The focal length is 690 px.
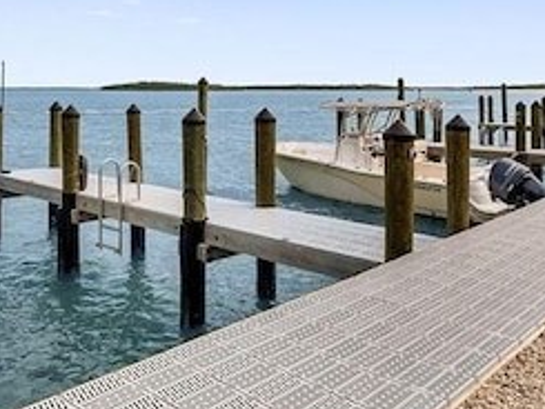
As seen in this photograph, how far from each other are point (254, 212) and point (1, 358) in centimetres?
400

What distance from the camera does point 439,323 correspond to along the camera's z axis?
5176 millimetres

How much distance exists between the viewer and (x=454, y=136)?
8.99 m

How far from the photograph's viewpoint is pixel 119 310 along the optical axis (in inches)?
410

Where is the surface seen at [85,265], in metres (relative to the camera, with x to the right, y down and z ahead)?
(-3.47, 1.10, 12.63)

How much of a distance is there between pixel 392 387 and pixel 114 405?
153 cm

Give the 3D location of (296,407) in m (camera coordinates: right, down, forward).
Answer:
(0.11, 1.04, 3.76)

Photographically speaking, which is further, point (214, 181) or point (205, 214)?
point (214, 181)

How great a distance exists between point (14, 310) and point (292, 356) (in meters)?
7.03

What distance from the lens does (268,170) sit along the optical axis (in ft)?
35.5

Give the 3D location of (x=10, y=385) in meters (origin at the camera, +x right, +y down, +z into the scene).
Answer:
(-2.91, 1.98, 7.64)

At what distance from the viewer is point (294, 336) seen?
4810mm

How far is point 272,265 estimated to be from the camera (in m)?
10.8

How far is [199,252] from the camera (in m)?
9.27

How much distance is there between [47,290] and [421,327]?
7.75 meters

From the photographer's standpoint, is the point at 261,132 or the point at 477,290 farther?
the point at 261,132

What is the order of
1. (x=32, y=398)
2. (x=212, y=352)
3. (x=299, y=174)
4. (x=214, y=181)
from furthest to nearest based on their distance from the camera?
(x=214, y=181) > (x=299, y=174) > (x=32, y=398) > (x=212, y=352)

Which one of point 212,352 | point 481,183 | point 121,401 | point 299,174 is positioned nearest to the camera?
point 121,401

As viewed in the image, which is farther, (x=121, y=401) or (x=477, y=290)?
(x=477, y=290)

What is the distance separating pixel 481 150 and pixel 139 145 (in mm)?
12311

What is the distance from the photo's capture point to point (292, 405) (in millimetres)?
3783

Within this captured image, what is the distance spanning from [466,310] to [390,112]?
14.8m

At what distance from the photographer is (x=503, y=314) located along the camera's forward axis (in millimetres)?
5450
